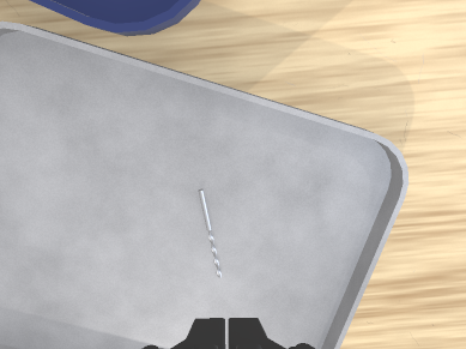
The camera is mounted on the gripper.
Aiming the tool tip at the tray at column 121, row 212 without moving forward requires 5.9 cm to the left and 0.9 cm up.
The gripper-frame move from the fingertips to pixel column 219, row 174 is 0.3 cm to the left, 3.1 cm up and 12.1 cm forward.
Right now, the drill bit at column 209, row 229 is 11.9 cm from the gripper tips.
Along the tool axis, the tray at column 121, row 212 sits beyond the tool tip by 12.1 cm.
